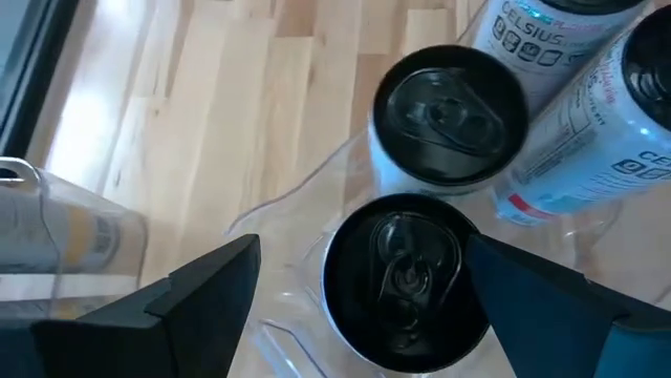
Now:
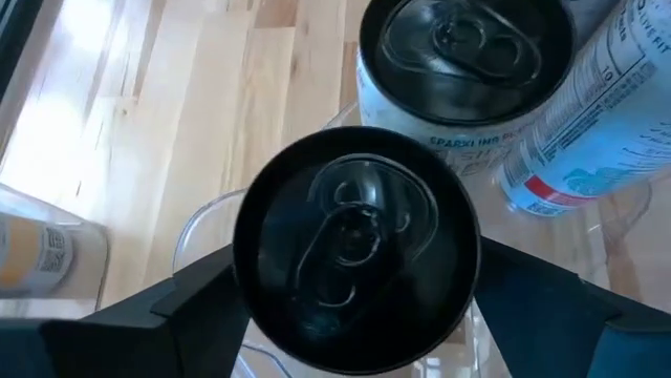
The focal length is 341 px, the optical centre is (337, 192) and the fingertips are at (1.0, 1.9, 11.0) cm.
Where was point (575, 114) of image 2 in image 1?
[546, 153]
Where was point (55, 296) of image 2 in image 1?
[102, 272]
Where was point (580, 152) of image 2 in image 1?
[548, 182]
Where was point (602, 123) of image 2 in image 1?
[563, 165]
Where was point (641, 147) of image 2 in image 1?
[591, 186]
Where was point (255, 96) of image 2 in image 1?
[275, 101]
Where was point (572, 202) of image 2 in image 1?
[546, 217]
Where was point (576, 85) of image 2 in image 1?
[547, 129]
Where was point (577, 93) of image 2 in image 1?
[548, 136]
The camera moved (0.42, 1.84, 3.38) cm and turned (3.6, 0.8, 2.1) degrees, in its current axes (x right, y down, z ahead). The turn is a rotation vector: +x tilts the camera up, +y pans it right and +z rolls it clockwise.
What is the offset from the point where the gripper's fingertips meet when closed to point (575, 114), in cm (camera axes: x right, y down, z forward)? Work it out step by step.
In image 1: (546, 153)
Lens distortion: small
Corrected for the turn = (546, 153) rotated by (-3.6, -0.8, -2.1) degrees = (537, 167)
Shift in y = 167 - 114 = 53 px
Pixels from centre = 167 - 192 = -25 px
Depth = (focal length * move down - pixels from centre * move ahead) / shift = (341 * 1.84 - (-25) * 3.38) / 53 = (627.44 - (-84.5)) / 53 = 711.94 / 53 = 13.4 cm
Right of the camera ~ 9.5 cm
Down from the camera ~ -3.1 cm
Offset = (right, down, depth) - fingertips = (9.5, -3.1, 13.4) - (1.0, 1.9, 11.0) = (8.5, -5.0, 2.4) cm
Between the fingers? no
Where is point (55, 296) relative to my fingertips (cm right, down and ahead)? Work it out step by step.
In image 1: (102, 272)
Lens distortion: small
Corrected for the turn = (102, 272) rotated by (-3.6, -0.8, -2.1) degrees = (94, 305)
Shift in x = 94 - 55 = 39 px
Pixels from centre = 94 - 337 = -243 px
Depth = (focal length * move right - pixels from centre * move ahead) / shift = (341 * 0.42 - (-243) * 3.38) / 39 = (143.22 - (-821.34)) / 39 = 964.56 / 39 = 24.7 cm
Right of the camera ~ -20.8 cm
Down from the camera ~ 7.7 cm
Offset = (right, down, depth) - fingertips = (-20.8, 7.7, 24.7) - (1.0, 1.9, 11.0) = (-21.8, 5.8, 13.7) cm
Between the fingers? no
